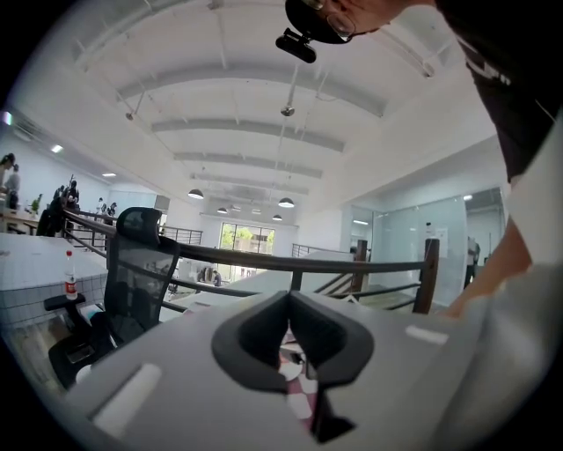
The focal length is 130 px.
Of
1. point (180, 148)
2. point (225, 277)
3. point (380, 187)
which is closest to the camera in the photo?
point (380, 187)

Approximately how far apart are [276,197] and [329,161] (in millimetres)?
2862

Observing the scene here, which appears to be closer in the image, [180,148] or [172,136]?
[172,136]

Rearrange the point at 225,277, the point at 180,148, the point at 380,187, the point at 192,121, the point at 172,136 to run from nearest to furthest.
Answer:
the point at 380,187 < the point at 192,121 < the point at 172,136 < the point at 180,148 < the point at 225,277

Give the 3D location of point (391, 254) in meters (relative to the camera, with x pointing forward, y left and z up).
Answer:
(3.236, -3.160, -0.856)

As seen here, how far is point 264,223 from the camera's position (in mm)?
5889

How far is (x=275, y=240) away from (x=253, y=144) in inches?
155.10

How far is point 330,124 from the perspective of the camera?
2429 mm

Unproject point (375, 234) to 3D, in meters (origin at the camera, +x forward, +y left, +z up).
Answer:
(3.632, -2.802, -0.300)

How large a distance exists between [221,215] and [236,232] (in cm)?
108.7

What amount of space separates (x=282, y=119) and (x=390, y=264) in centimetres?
323.2

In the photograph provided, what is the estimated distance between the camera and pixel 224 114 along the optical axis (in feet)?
7.772

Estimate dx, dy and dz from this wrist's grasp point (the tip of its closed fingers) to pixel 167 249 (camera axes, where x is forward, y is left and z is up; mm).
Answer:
(379, 544, -60)

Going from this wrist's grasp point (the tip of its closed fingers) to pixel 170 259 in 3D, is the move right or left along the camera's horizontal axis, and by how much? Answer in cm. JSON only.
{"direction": "left", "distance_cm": 52.2}

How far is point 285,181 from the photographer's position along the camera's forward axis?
16.821 ft

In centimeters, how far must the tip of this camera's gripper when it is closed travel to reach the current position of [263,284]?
205.3

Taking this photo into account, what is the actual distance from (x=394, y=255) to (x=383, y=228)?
92.4 cm

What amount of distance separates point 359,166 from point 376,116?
3.616 feet

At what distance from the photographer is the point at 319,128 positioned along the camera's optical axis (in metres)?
2.587

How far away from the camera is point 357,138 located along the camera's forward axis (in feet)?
8.356

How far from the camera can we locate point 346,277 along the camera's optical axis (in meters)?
2.304

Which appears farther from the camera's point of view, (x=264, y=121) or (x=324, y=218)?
(x=324, y=218)

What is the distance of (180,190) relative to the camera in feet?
14.409

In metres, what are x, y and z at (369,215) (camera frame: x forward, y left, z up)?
(3.919, -2.808, 0.318)

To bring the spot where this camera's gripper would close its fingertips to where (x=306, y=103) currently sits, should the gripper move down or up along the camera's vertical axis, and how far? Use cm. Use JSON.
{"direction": "up", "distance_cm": 236.3}

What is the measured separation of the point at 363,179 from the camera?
8.039 ft

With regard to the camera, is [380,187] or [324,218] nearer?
[380,187]
